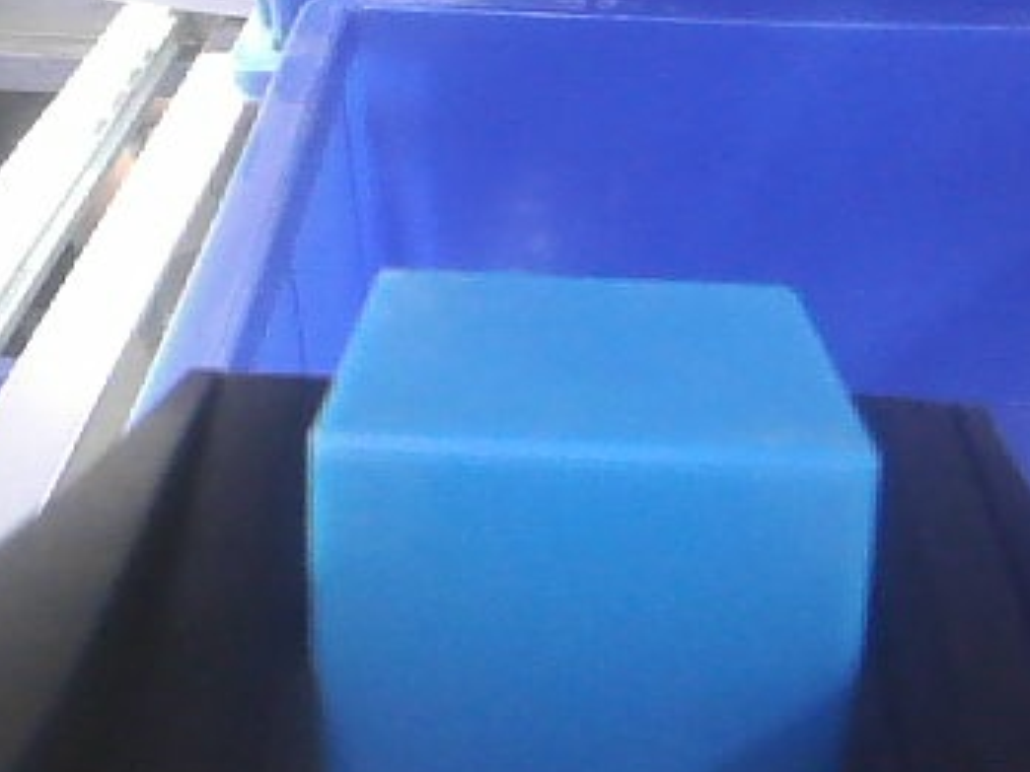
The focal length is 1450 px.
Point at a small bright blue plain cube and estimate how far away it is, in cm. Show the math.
Location: (596, 492)
Opposite edges: (315, 601), (865, 601)
Apparent size = 865 - 315 = 550 px
True size ≈ 3.5 cm
Distance from the camera = focal length × true size / apparent size = 1450 × 3.5 / 550 = 9.2 cm
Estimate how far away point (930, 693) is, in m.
0.082
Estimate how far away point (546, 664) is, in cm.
9.2
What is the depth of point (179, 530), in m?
0.096
